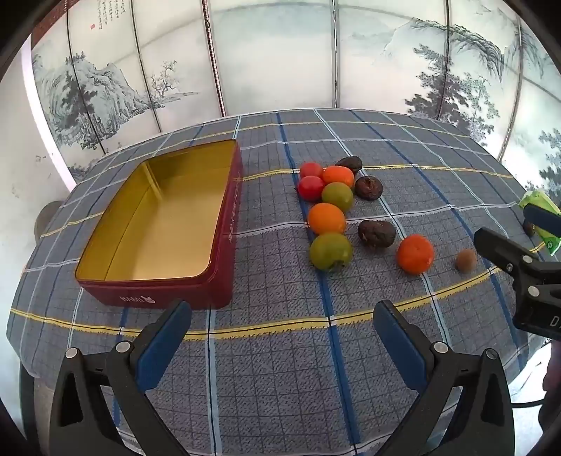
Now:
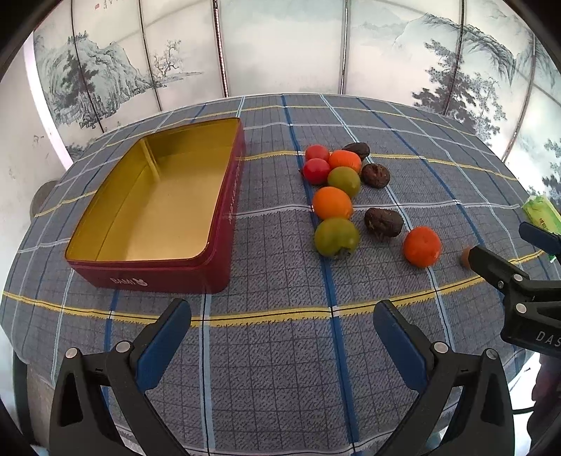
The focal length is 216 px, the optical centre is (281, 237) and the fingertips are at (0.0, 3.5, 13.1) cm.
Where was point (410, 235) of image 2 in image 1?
[402, 245]
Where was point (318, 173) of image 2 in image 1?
[312, 190]
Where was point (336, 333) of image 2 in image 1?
[333, 341]
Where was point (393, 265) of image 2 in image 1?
[388, 274]
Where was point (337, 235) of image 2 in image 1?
[331, 249]
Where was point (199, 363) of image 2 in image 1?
[206, 373]
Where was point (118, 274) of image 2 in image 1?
[127, 292]
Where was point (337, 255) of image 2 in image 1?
[332, 268]
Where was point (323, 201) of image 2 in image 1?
[317, 217]
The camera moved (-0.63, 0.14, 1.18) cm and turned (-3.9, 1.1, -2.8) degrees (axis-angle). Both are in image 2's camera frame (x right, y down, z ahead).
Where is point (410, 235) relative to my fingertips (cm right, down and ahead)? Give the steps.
In image 1: (402, 245)
Lens distortion: too large to triangulate
Estimated depth ≈ 17.0 cm
Right of the camera ≈ 11.6 cm
Down from the camera ≈ -0.1 cm
From the fingertips = (right, down, depth) - fingertips = (11.6, -0.1, 17.0) - (0.0, 3.5, 13.1) = (11.6, -3.6, 3.9) cm
Between the fingers? no
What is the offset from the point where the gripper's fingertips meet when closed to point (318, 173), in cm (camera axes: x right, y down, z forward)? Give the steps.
In image 1: (312, 190)
Lens distortion: small
Without the rotation = (312, 190) rotated by (3.9, -1.1, 2.8) degrees = (311, 176)
Shift in x = 311 - 318 = -7 px, too small to triangulate
Estimated depth ≈ 22.5 cm
Right of the camera ≈ 4.1 cm
Down from the camera ≈ -6.9 cm
From the fingertips = (right, down, depth) - fingertips = (4.1, -6.9, 22.5) - (0.0, 3.5, 13.1) = (4.1, -10.4, 9.4) cm
Between the fingers? no
